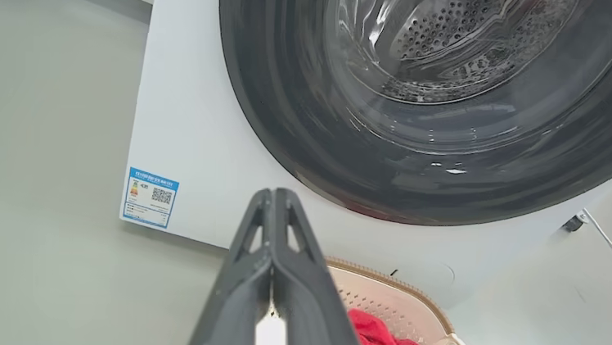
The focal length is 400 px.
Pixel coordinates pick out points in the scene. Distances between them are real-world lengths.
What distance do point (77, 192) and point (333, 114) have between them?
41.9 cm

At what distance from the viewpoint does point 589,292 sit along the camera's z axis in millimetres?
1129

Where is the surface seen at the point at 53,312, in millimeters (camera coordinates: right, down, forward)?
(-319, 177, 466)

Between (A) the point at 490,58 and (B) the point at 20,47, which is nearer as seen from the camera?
(A) the point at 490,58

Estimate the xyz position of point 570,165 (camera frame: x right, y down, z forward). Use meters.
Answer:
(0.316, -0.007, 0.499)

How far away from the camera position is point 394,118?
20.24 inches

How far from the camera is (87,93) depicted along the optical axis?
755mm

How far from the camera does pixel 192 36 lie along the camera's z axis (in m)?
0.44

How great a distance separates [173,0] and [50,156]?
1.228 feet

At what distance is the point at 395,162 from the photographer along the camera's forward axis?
0.53 meters

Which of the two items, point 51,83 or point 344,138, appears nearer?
point 344,138

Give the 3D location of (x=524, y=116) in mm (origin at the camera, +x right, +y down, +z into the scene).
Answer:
(261, -66, 499)

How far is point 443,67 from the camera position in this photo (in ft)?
1.66

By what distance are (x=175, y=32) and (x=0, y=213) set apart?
0.36 m

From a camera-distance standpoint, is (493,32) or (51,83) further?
(51,83)

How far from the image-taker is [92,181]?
625 millimetres

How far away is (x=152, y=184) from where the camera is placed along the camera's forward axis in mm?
588

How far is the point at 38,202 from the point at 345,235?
1.557 feet

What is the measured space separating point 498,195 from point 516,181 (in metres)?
0.03

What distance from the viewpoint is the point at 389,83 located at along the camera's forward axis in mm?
503

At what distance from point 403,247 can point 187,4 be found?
1.575 feet
